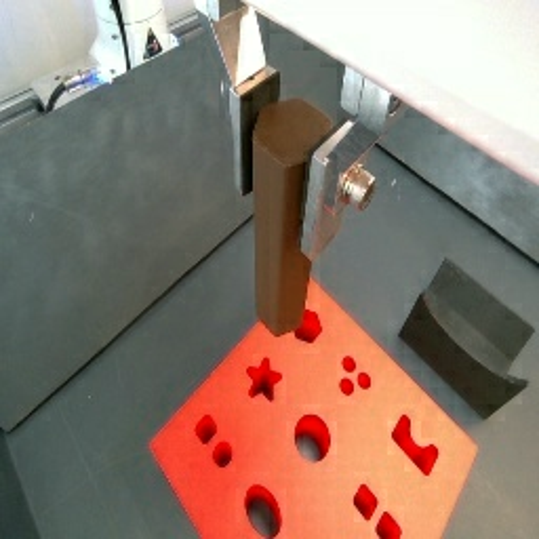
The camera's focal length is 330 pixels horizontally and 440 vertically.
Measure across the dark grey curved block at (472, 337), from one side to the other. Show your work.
Real span ≈ 11.0 cm
Edges: (441, 376), (501, 303)
Span in the image = √((501 - 441)² + (376 - 303)²) = 94 px
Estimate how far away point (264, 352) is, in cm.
36.2
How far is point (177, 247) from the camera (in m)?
0.45
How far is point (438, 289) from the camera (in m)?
0.45
